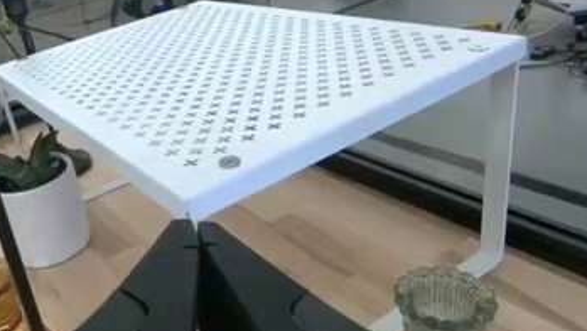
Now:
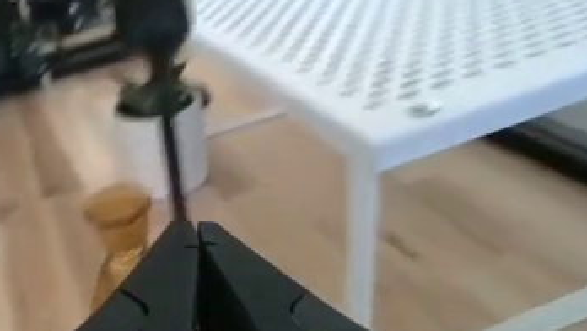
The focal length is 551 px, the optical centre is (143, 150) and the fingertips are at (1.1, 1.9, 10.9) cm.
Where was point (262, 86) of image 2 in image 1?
[105, 152]
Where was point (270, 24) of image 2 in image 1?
[117, 92]
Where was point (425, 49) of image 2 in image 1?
[242, 106]
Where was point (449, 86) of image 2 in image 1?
[254, 138]
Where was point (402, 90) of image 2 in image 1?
[216, 145]
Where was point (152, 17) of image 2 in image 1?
out of view
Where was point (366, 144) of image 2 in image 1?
[180, 198]
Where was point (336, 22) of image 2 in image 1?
[172, 86]
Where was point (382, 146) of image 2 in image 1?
[192, 198]
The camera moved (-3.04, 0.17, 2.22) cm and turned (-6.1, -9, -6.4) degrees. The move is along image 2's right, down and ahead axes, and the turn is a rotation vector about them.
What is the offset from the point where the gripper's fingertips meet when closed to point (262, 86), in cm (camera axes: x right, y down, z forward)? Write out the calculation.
Same point in image 1: (105, 152)
Lens distortion: small
With the camera's turn undone = (105, 152) rotated by (6.1, 9, 6.4) degrees = (195, 94)
Shift in x = 195 - 262 = -67 px
Pixels from centre = 195 - 143 = 52 px
Depth = (focal length * move right - pixels from centre * move ahead) / shift = (551 * (-3.04) - 52 * 2.22) / (-67) = (-1675.04 - 115.44) / (-67) = -1790.48 / (-67) = 26.7 cm
Right of the camera = (x - centre x) * depth / focal length = (262 - 143) * 26.7 / 551 = 5.8 cm
Down from the camera = (y - centre y) * depth / focal length = (86 - 150) * 26.7 / 551 = -3.1 cm
Offset = (right, down, depth) - fingertips = (5.8, -3.1, 26.7) - (1.1, 1.9, 10.9) = (4.7, -5.0, 15.8) cm
Would the fingertips close on that exact spot? no
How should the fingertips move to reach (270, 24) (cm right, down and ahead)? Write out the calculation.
Same point in image 1: (117, 92)
Lens distortion: small
With the camera's turn undone = (117, 92) rotated by (6.1, 9, 6.4) degrees = (214, 34)
Shift in x = 214 - 270 = -56 px
Pixels from centre = 214 - 143 = 71 px
Depth = (focal length * move right - pixels from centre * move ahead) / shift = (551 * (-3.04) - 71 * 2.22) / (-56) = (-1675.04 - 157.62) / (-56) = -1832.66 / (-56) = 32.7 cm
Right of the camera = (x - centre x) * depth / focal length = (270 - 143) * 32.7 / 551 = 7.5 cm
Down from the camera = (y - centre y) * depth / focal length = (24 - 150) * 32.7 / 551 = -7.5 cm
Offset = (right, down, depth) - fingertips = (7.5, -7.5, 32.7) - (1.1, 1.9, 10.9) = (6.4, -9.4, 21.8) cm
Would the fingertips close on that exact spot? no
